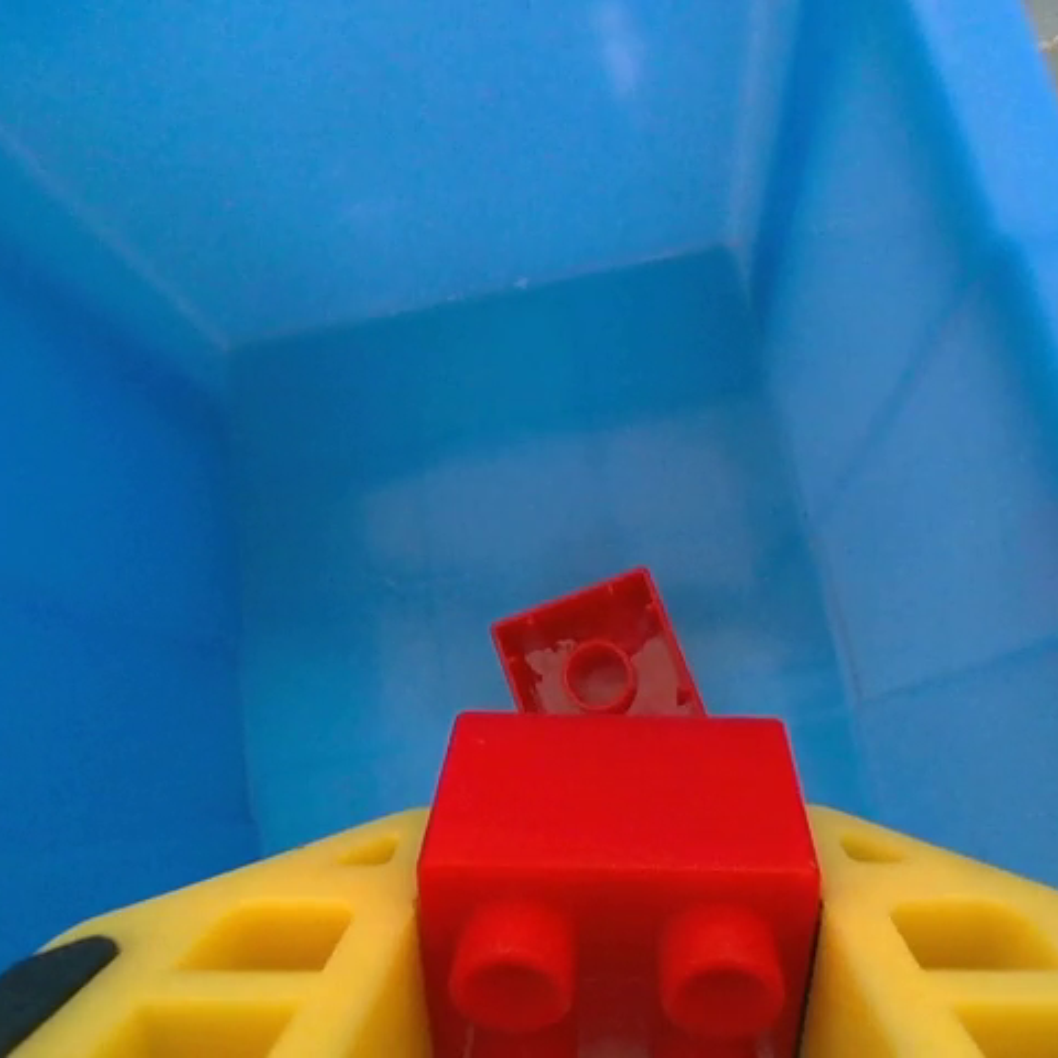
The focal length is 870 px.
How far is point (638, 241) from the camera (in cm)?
18.8
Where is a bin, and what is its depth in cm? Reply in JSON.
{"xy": [347, 329], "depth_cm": 20.4}
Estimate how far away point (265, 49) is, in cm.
13.1
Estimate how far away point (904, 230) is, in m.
0.107
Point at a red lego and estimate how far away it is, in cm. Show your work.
Position in the image: (622, 876)
Edges: (419, 886), (818, 886)
Apparent span = 818 − 419 = 399 px
Actual span ≈ 3.1 cm
Depth = focal length × actual span ÷ apparent span = 870 × 3.1 ÷ 399 = 6.8 cm
